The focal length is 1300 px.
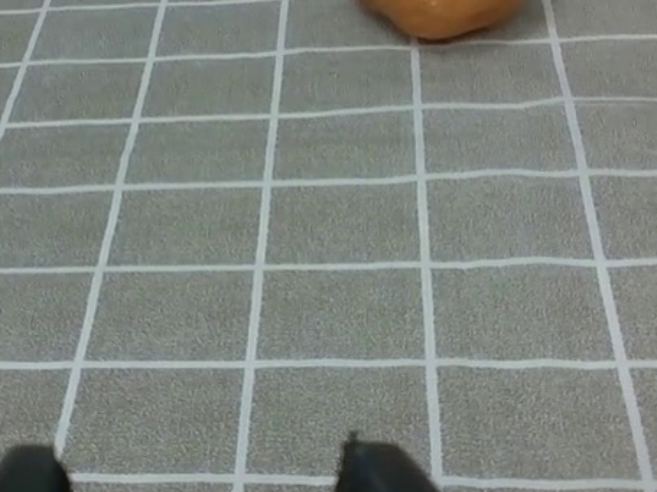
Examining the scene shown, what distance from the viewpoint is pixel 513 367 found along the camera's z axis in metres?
0.278

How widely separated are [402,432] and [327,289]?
0.139 ft

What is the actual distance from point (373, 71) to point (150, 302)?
10.0 centimetres

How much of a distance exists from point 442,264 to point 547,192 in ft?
0.114

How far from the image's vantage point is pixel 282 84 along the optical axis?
35.0cm

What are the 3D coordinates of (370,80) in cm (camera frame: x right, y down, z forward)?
(1.1, -4.4, 35.0)

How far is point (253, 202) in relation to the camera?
0.316 m

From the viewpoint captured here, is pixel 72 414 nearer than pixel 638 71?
Yes

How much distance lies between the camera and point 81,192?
12.58 inches

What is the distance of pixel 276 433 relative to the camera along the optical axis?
0.265 m

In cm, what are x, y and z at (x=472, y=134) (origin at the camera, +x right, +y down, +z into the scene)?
(3.6, -2.8, 33.3)

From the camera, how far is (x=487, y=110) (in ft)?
1.114

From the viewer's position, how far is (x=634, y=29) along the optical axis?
36.5cm

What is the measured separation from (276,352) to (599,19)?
5.84 inches

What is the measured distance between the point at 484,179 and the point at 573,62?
5.4cm

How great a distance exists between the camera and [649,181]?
0.320 meters

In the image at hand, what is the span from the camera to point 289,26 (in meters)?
0.370

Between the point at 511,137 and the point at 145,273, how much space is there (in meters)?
0.099

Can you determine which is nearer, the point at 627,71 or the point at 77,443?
the point at 77,443

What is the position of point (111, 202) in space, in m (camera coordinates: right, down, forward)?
(-0.053, -0.011, 0.317)
